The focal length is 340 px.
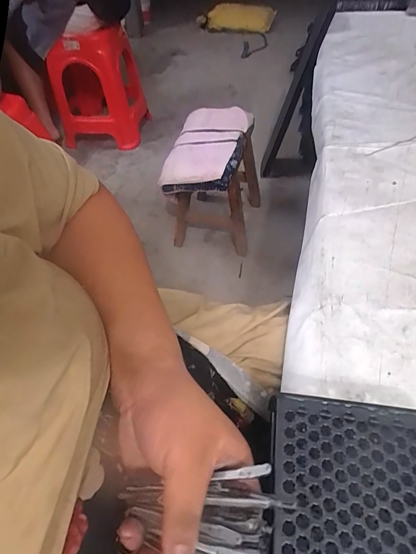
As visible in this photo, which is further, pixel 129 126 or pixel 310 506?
pixel 129 126

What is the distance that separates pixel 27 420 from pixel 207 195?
1271 mm

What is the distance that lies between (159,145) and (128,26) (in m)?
1.028

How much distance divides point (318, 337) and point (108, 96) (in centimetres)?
135.5

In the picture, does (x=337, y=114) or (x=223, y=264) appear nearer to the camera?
(x=337, y=114)

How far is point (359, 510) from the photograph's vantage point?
22.8 centimetres

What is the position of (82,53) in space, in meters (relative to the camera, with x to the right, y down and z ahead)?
(-0.474, -0.842, 1.280)

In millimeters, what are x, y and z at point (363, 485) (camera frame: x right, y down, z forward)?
(108, 145, 236)

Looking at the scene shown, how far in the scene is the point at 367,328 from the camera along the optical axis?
0.397 meters

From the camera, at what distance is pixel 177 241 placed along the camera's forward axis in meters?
1.154

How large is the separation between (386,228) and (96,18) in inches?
51.59

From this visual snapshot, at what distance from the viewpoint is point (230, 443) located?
22.3 centimetres

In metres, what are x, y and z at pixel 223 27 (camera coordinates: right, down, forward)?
(0.091, -1.488, 2.027)

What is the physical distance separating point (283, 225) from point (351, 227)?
0.841 meters

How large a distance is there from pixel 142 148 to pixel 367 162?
118.6 centimetres

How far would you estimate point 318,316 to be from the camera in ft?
1.330

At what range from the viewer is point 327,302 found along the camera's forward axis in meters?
0.419

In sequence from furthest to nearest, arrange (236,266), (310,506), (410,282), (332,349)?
(236,266) > (410,282) > (332,349) > (310,506)

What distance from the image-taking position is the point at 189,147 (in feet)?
3.120

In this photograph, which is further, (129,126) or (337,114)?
(129,126)

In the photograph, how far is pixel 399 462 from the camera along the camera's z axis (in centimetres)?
24.4

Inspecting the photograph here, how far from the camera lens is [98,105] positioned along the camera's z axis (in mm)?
1598

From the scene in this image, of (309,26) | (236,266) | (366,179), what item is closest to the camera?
(366,179)
